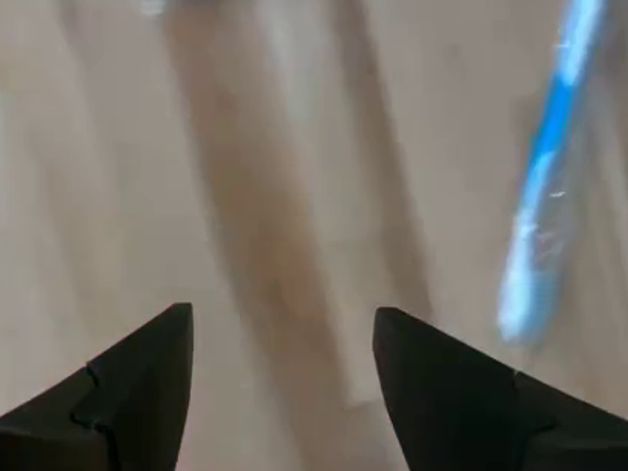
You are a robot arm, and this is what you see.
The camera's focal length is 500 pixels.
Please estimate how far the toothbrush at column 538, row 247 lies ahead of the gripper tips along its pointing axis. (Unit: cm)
Still 10.7 cm.
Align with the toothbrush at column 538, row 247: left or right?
I'm going with right.
